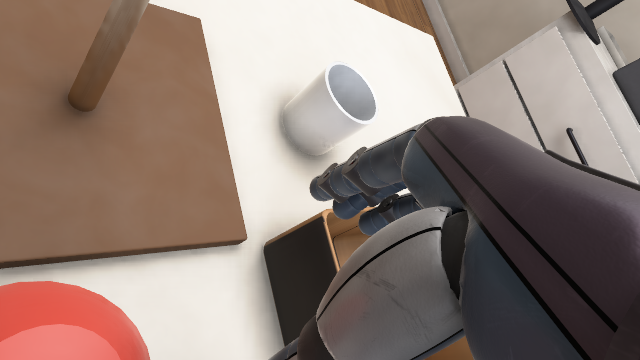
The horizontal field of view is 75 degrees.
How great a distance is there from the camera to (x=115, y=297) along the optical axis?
11.59 inches

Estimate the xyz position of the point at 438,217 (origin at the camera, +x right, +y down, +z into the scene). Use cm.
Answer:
(2.2, 0.7, 7.9)

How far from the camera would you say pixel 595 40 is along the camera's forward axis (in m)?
1.679

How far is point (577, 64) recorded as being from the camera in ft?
5.503

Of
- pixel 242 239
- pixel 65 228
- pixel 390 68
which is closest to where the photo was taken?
pixel 65 228

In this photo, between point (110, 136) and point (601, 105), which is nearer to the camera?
point (110, 136)

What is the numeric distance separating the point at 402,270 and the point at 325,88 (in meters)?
0.359

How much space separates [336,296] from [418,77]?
71.9 centimetres

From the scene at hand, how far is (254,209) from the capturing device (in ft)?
1.319

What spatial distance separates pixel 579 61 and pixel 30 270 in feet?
6.332

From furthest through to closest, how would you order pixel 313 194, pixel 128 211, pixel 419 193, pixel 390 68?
pixel 390 68, pixel 128 211, pixel 313 194, pixel 419 193

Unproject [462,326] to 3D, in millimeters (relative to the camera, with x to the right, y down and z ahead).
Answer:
(25, 26, 75)

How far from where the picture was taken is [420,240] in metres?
0.076

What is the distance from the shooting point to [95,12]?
35.9 cm

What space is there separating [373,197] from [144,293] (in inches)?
8.33

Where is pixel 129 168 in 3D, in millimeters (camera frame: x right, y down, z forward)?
(-146, -9, 323)

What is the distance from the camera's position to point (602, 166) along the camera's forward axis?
5.237 feet

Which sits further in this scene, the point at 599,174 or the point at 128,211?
the point at 128,211

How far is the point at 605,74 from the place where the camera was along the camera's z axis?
160.7 centimetres

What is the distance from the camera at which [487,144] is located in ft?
0.289

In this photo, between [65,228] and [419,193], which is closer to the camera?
[419,193]

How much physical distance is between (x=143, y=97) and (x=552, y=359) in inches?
14.33

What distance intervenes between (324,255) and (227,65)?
0.812 ft
